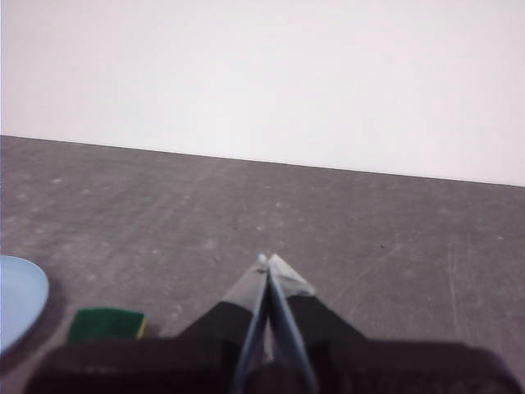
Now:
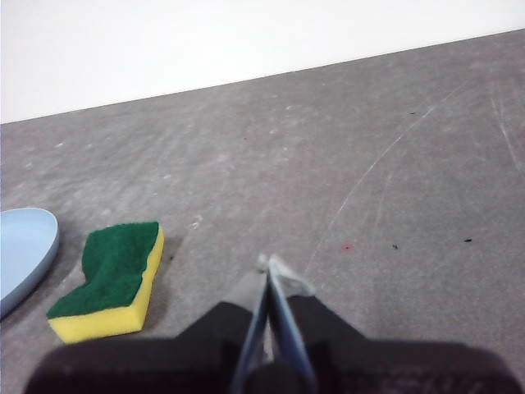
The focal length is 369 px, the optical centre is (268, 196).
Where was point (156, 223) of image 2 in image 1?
[141, 315]
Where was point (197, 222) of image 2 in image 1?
[176, 313]
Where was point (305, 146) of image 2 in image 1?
[286, 254]
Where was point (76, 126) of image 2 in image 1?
[76, 163]
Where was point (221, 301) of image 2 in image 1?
on the gripper
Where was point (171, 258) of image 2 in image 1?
hidden
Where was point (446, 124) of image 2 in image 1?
[407, 268]
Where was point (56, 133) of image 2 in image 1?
[54, 165]
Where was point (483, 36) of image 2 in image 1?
[455, 179]
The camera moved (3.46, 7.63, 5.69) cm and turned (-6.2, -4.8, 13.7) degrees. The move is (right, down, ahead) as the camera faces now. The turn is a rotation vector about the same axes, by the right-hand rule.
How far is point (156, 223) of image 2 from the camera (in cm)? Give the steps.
Same point in image 1: (141, 315)
Lens distortion: small
Corrected for the turn = (141, 315) rotated by (6.2, 4.8, -13.7) degrees = (203, 292)
Disparity in y = 292 - 223 = 69 px
Pixels from centre = 292 - 196 = 96 px
Depth = (focal length · move down - pixels from centre · move ahead) / disparity = (369 · 7.63 - 96 · 5.69) / 69 = (2815.47 - 546.24) / 69 = 2269.23 / 69 = 32.9 cm
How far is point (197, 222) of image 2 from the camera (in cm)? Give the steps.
Same point in image 1: (176, 313)
Lens distortion: small
Corrected for the turn = (176, 313) rotated by (6.2, 4.8, -13.7) degrees = (234, 283)
Disparity in y = 283 - 222 = 61 px
Pixels from centre = 283 - 196 = 87 px
Depth = (focal length · move down - pixels from centre · move ahead) / disparity = (369 · 7.63 - 87 · 5.69) / 61 = (2815.47 - 495.03) / 61 = 2320.44 / 61 = 38.0 cm
